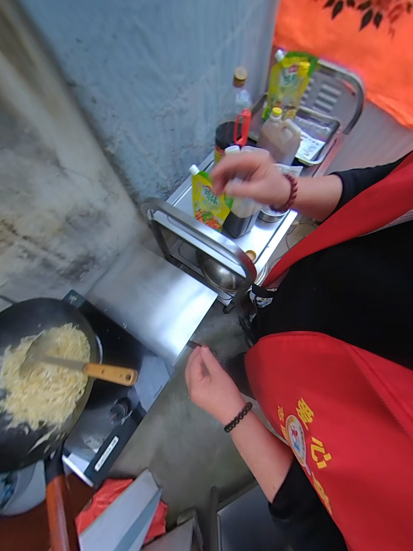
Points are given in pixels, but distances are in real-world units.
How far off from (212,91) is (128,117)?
1.332 ft

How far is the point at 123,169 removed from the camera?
1.868ft

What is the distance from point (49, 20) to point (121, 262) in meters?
0.581

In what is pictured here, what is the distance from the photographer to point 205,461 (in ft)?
3.455

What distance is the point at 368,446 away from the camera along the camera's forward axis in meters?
0.132

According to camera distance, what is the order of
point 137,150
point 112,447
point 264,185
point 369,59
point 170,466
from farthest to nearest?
1. point 170,466
2. point 369,59
3. point 137,150
4. point 112,447
5. point 264,185

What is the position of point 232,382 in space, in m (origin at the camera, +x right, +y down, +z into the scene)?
(0.043, 0.179, 0.310)

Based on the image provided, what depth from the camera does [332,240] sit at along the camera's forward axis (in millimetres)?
223

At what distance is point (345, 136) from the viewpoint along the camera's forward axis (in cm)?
83.6

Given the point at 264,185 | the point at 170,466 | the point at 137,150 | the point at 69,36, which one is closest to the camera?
the point at 264,185

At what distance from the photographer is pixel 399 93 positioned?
2.458 ft

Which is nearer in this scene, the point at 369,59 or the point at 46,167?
the point at 46,167

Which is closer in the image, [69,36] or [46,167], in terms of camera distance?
[69,36]

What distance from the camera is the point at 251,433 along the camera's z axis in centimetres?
27.1

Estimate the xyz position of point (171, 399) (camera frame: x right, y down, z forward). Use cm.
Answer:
(-21.3, 75.4, 113.1)

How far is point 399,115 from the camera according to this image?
78.1 cm

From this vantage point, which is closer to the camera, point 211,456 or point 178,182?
point 178,182

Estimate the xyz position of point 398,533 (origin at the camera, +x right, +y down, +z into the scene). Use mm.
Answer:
(110, 148, 107)

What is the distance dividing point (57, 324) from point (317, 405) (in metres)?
0.616

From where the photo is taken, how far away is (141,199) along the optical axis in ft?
2.285

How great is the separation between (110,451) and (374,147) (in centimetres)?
154.6

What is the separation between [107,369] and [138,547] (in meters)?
0.924

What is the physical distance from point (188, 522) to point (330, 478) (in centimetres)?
131.1
